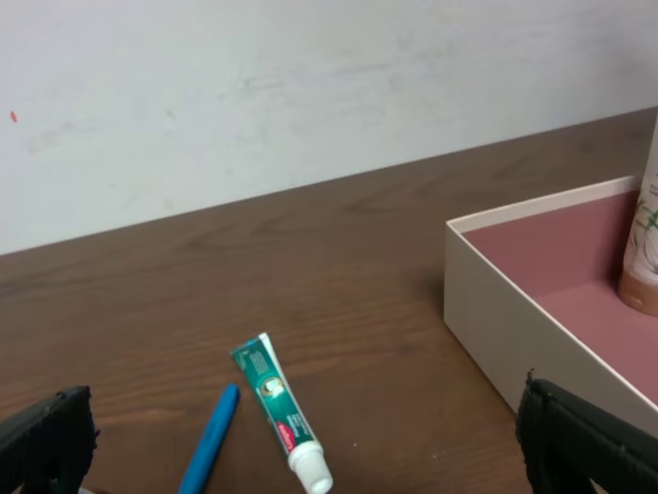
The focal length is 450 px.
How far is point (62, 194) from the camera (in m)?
0.57
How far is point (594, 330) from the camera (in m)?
0.32
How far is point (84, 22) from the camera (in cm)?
48.6
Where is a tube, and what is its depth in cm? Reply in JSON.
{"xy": [255, 357], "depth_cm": 33.3}
